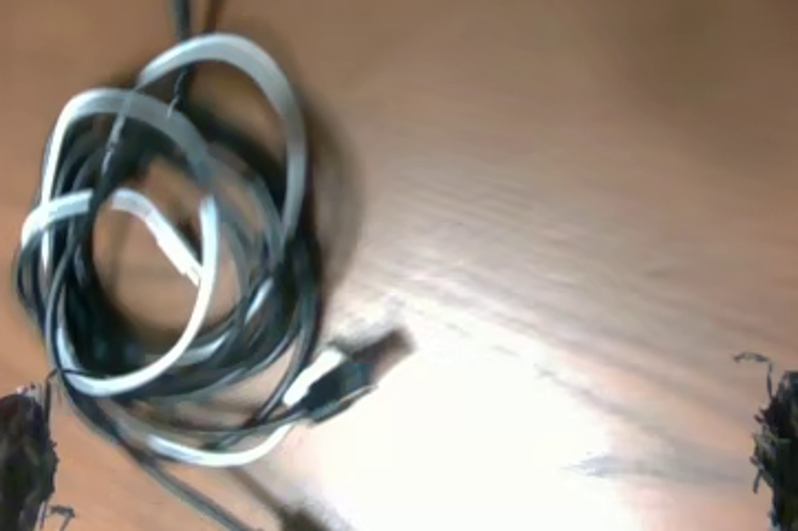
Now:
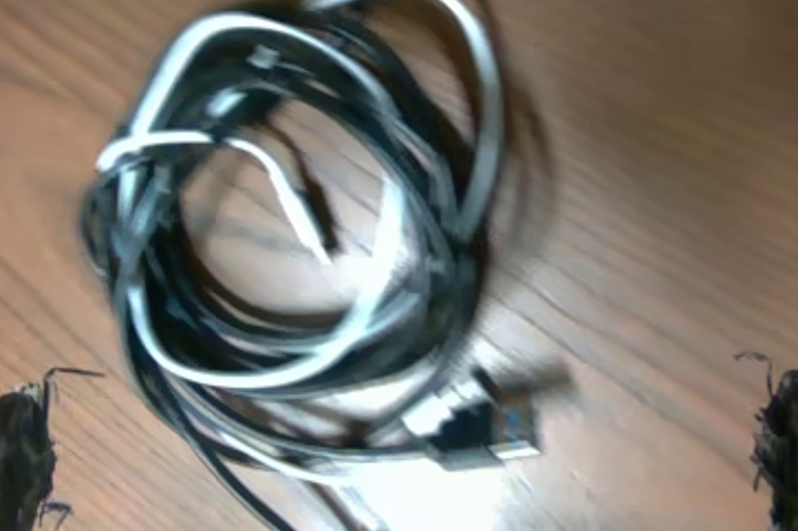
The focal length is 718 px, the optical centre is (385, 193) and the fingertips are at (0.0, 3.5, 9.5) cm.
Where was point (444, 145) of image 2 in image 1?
[261, 164]
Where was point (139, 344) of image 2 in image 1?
[65, 372]
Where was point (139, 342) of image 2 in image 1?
[64, 370]
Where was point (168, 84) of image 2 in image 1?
[56, 156]
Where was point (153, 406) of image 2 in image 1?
[94, 427]
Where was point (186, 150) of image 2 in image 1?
[82, 209]
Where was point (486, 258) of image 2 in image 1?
[318, 249]
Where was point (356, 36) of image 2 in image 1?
[182, 89]
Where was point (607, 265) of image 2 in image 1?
[416, 233]
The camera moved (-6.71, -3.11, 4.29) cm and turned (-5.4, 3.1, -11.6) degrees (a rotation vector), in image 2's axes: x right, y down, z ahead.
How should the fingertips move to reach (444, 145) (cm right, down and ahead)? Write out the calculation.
Same point in image 1: (261, 164)
Lens distortion: small
Corrected for the turn = (261, 164) rotated by (5.4, -3.1, 11.6) degrees = (235, 67)
Parallax in x = 235 − 444 = -209 px
Pixels from centre = 235 − 385 = -150 px
Depth = (focal length × move right − pixels from centre × move ahead) ÷ parallax = (718 × (-6.71) − (-150) × 4.29) ÷ (-209) = (-4817.78 − (-643.5)) ÷ (-209) = -4174.28 ÷ (-209) = 20.0 cm
Right of the camera = (x − centre x) × depth ÷ focal length = (444 − 385) × 20.0 ÷ 718 = 1.6 cm
Down from the camera = (y − centre y) × depth ÷ focal length = (145 − 193) × 20.0 ÷ 718 = -1.3 cm
Offset = (right, down, depth) − fingertips = (1.6, -1.3, 20.0) − (0.0, 3.5, 9.5) = (1.6, -4.8, 10.5) cm
If I closed now, would that point be between the fingertips? no
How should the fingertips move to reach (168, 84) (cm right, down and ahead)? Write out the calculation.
Same point in image 1: (56, 156)
Lens distortion: small
Corrected for the turn = (56, 156) rotated by (5.4, -3.1, 11.6) degrees = (25, 14)
Parallax in x = 25 − 168 = -143 px
Pixels from centre = 25 − 385 = -360 px
Depth = (focal length × move right − pixels from centre × move ahead) ÷ parallax = (718 × (-6.71) − (-360) × 4.29) ÷ (-143) = (-4817.78 − (-1544.4)) ÷ (-143) = -3273.38 ÷ (-143) = 22.9 cm
Right of the camera = (x − centre x) × depth ÷ focal length = (168 − 385) × 22.9 ÷ 718 = -6.9 cm
Down from the camera = (y − centre y) × depth ÷ focal length = (84 − 193) × 22.9 ÷ 718 = -3.5 cm
Offset = (right, down, depth) − fingertips = (-6.9, -3.5, 22.9) − (0.0, 3.5, 9.5) = (-6.9, -7.0, 13.4) cm
If I closed now, would that point be between the fingertips? no
